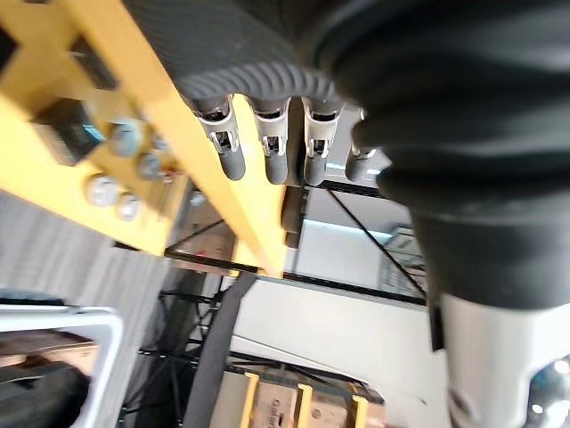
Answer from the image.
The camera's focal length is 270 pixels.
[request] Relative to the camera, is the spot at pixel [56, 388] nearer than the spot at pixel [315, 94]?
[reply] No.
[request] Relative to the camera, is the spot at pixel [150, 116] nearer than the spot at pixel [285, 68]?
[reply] No.
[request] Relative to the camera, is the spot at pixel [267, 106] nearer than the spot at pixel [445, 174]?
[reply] No.
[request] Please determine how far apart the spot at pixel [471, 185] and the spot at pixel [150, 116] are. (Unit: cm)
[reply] 20.4 cm.
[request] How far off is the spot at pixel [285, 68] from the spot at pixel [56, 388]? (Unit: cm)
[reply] 47.2 cm.
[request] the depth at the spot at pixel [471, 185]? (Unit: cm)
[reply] 5.0 cm.
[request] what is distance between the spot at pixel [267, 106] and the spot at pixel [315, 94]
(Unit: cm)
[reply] 2.9 cm.
